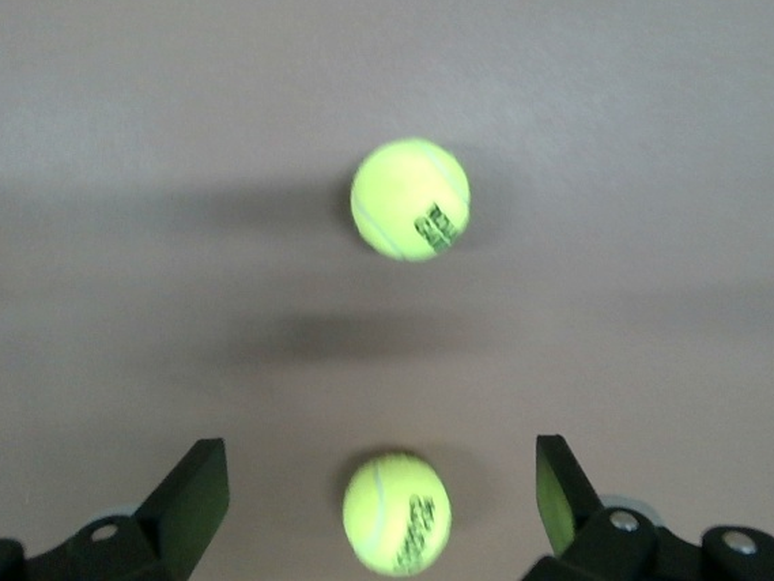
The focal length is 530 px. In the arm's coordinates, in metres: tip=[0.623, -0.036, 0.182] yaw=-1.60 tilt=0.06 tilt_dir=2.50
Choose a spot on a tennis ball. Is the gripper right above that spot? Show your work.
Tennis ball: pixel (408, 193)
Spot straight below the gripper: (407, 300)
Gap right in the picture ≈ 0.005 m
Gap up in the picture ≈ 0.073 m
Picture right, in the arm's axes = (cos(yaw), sin(yaw)) = (cos(-1.60), sin(-1.60)) = (-0.029, -1.000)
Picture up, in the arm's axes = (-sin(yaw), cos(yaw)) = (1.000, -0.029)
Move = gap right × picture right + gap up × picture up = 0.005 × (-0.029, -1.000) + 0.073 × (1.000, -0.029) = (0.073, -0.007) m
Target = tip + move = (0.623, -0.036) + (0.073, -0.007) = (0.696, -0.043) m
Distance to move = √(0.073² + (-0.007)²) = 0.073 m
Lined up (within 0.02 m)? 0.073 ≥ 0.02, so no
